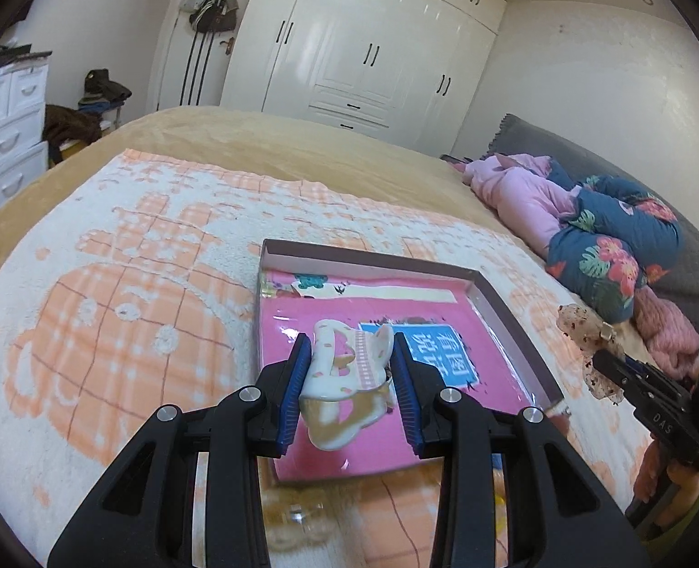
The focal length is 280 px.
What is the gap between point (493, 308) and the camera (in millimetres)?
351

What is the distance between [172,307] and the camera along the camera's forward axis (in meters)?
0.210

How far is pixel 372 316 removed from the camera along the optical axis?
0.964 ft

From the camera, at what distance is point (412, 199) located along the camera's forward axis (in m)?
0.696

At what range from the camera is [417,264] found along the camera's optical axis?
0.349m

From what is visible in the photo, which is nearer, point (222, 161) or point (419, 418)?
point (419, 418)

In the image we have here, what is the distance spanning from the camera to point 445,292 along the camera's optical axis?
376mm

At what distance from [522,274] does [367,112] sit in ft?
7.667

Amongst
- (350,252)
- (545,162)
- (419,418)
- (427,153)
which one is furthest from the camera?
(427,153)

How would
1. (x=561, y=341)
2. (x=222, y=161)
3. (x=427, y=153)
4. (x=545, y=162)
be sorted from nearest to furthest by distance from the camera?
(x=561, y=341) → (x=222, y=161) → (x=545, y=162) → (x=427, y=153)

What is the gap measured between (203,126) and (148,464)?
3.324 feet

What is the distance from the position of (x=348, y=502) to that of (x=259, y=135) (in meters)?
0.972

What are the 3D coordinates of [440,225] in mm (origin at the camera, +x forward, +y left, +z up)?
(589, -201, 127)

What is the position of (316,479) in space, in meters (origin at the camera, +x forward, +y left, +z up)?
(0.126, 0.018, -0.107)

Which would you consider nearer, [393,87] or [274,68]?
[274,68]

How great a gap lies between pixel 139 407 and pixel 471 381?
299 millimetres

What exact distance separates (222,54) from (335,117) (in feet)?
4.710

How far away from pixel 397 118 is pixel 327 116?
0.679 meters

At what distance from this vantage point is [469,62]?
1.994 meters

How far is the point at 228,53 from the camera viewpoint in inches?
74.34

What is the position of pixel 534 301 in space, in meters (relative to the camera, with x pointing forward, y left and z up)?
(0.453, -0.353, -0.035)

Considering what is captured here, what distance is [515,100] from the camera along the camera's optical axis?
1.777m

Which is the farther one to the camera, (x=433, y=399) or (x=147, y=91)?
(x=147, y=91)
